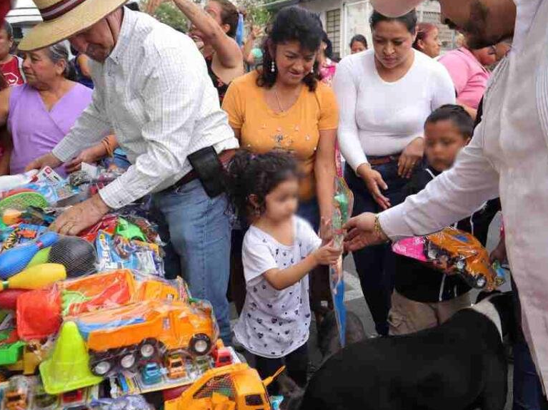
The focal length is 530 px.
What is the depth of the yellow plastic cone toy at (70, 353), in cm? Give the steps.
Endpoints: (64, 321), (94, 385)
Real span: about 19.1 cm
Apparent span = sqrt((94 - 64)^2 + (385 - 321)^2) = 71 px
Depth = focal length * real span / apparent span = 530 * 19.1 / 71 = 142.6 cm
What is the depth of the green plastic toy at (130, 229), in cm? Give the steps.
Endpoints: (116, 225), (147, 237)
Real span: about 14.4 cm
Apparent span = sqrt((147 - 116)^2 + (237 - 225)^2) = 33 px
Depth = focal length * real span / apparent span = 530 * 14.4 / 33 = 231.3 cm
